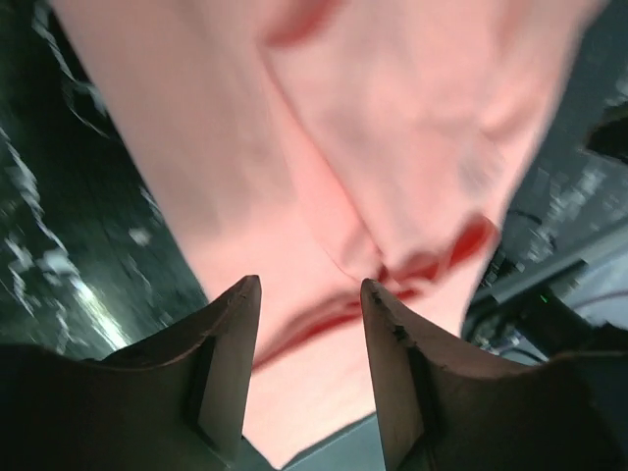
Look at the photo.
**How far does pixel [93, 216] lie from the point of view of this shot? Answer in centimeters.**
14.3 cm

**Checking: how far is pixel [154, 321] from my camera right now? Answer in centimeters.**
19.1 cm

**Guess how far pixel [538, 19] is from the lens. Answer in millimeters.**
178 mm

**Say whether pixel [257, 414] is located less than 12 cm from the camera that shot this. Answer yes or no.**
no

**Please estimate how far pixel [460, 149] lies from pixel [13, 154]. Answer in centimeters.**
19.5 cm

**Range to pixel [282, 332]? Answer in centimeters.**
23.0 cm

